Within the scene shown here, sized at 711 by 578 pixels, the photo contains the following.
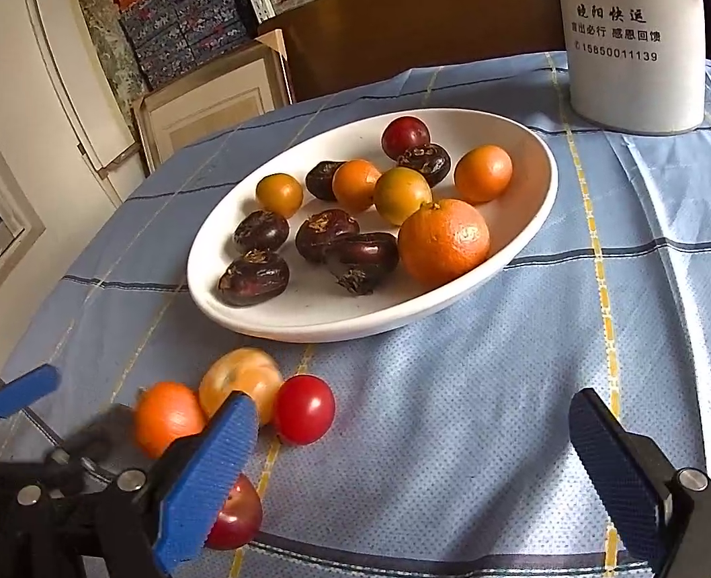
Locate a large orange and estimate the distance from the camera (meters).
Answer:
(444, 240), 0.191 meters

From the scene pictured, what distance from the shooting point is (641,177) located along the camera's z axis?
9.19 inches

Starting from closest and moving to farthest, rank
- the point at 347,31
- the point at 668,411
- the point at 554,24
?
the point at 668,411 → the point at 554,24 → the point at 347,31

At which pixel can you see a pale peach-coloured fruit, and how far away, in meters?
(241, 378), 0.189 meters

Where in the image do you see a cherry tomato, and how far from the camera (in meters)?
(305, 408), 0.176 meters

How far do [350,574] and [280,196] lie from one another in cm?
25.6

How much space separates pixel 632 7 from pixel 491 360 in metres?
0.29

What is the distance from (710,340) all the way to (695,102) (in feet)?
0.82

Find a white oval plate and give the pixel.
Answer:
(251, 307)

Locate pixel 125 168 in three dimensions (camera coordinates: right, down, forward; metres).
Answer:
(-0.882, -0.438, 1.340)

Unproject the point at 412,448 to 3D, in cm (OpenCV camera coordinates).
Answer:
(2.3, 6.9, 16.7)

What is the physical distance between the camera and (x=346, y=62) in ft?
3.47

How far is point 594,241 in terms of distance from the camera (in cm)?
21.2

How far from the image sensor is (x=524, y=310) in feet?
0.65

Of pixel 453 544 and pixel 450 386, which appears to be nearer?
pixel 453 544

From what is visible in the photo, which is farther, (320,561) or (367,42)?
(367,42)

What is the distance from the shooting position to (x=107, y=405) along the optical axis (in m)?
0.26

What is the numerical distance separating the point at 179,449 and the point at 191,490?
0.038ft

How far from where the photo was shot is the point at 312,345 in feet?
0.76

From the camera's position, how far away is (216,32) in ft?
3.81

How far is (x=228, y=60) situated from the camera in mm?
1103
